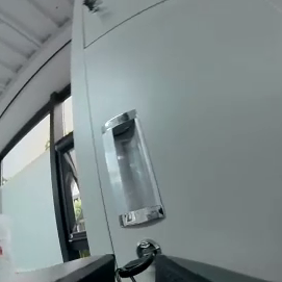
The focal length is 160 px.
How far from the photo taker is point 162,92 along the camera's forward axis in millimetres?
153

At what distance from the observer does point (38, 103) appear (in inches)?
66.95

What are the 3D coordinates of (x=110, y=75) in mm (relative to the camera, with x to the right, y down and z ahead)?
(-37, -83, 196)

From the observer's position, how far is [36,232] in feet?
3.845

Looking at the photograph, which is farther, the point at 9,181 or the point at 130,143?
the point at 9,181

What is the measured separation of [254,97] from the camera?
0.115 m

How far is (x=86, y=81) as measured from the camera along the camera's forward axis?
217 mm

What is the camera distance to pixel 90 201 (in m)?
0.145

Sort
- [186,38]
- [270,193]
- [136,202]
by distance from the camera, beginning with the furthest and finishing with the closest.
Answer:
[186,38]
[136,202]
[270,193]

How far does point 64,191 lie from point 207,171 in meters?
1.282

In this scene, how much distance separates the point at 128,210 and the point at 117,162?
46 millimetres

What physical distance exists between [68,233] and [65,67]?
1544 mm

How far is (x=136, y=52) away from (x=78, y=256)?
4.256ft

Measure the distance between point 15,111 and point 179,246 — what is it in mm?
2262

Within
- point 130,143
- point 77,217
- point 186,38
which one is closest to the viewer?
point 130,143

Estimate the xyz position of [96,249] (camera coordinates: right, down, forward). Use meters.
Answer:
(-0.043, 0.101, 0.123)

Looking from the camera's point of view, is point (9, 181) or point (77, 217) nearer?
point (77, 217)

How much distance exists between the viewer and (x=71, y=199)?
1146mm

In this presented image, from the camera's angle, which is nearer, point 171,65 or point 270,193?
point 270,193

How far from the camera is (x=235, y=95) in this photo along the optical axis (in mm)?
122

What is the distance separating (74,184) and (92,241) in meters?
1.263

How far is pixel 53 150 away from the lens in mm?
1284

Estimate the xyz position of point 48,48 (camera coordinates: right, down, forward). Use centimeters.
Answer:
(-83.3, -90.6, 131.1)
